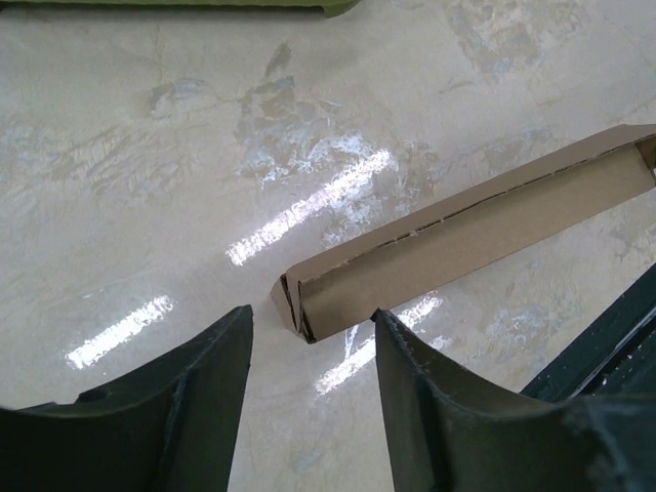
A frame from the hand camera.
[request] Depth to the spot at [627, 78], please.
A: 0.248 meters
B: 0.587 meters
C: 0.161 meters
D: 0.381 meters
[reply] D
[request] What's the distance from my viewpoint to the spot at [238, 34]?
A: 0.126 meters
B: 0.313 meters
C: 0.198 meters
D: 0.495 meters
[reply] B
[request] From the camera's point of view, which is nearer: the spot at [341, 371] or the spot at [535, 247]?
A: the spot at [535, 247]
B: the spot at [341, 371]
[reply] B
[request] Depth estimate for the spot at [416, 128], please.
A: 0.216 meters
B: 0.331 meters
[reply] B
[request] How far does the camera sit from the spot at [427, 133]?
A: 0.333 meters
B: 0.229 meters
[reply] A
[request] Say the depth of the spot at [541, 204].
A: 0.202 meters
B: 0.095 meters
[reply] A
